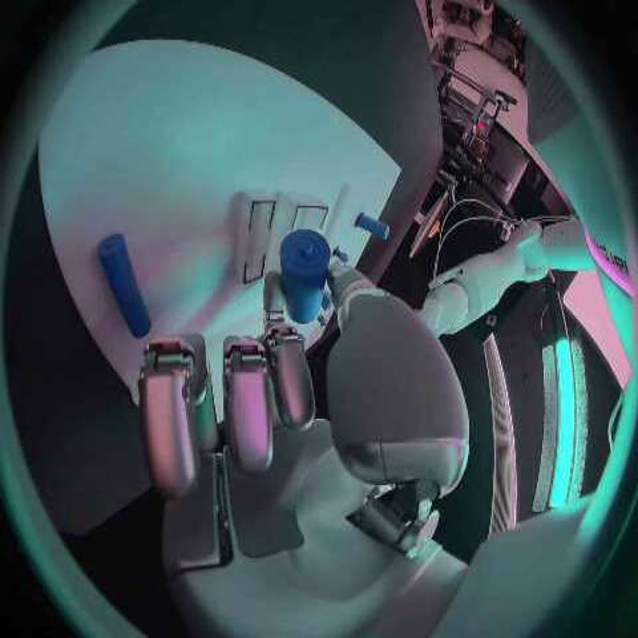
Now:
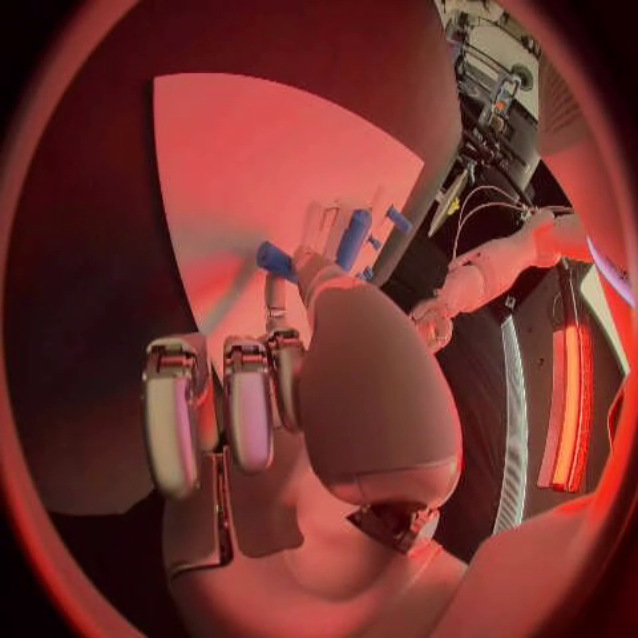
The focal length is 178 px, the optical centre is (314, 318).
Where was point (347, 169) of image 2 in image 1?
[291, 153]
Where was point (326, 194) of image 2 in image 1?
[261, 184]
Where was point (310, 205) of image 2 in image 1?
[236, 197]
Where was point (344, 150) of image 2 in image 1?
[284, 127]
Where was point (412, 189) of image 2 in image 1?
[388, 198]
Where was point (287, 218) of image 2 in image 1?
[202, 214]
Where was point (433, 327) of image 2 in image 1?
hidden
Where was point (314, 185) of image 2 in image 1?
[239, 169]
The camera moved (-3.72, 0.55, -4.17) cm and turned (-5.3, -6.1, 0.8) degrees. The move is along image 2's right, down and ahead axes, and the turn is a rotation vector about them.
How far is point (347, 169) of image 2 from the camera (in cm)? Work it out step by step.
In image 1: (291, 153)
Lens distortion: too large to triangulate
Depth ≈ 13.9 cm
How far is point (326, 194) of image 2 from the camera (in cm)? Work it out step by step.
In image 1: (261, 184)
Lens distortion: too large to triangulate
Depth ≈ 14.4 cm
